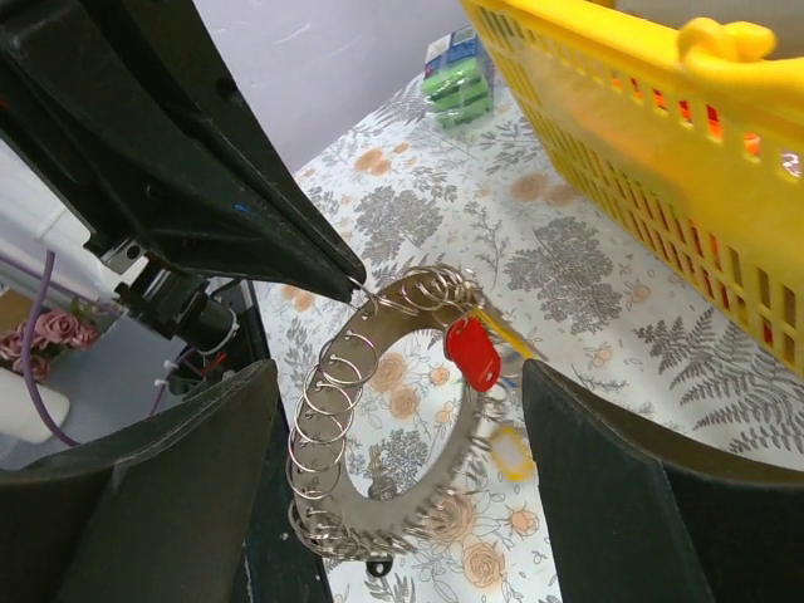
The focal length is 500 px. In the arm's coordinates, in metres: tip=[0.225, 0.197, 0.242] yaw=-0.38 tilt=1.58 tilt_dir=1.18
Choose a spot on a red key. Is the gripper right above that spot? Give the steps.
Red key: at (467, 344)
Spot straight below the gripper: (580, 550)
Error right in the image ≈ 0.005 m (measured parallel to the ground, though from here the point appears left of the landing spot)
Error up in the image ≈ 0.039 m
Image right, in the arm's axes = (cos(yaw), sin(yaw)) = (cos(-0.38), sin(-0.38)) = (0.929, -0.371)
Image up, in the arm's axes = (-sin(yaw), cos(yaw)) = (0.371, 0.929)
Move = error right × image right + error up × image up = 0.005 × (0.929, -0.371) + 0.039 × (0.371, 0.929) = (0.019, 0.034) m
Goal = tip + move = (0.225, 0.197) + (0.019, 0.034) = (0.244, 0.231) m
Length of the move = √(0.019² + 0.034²) = 0.039 m
Lined up (within 0.02 m)? 0.039 ≥ 0.02, so no
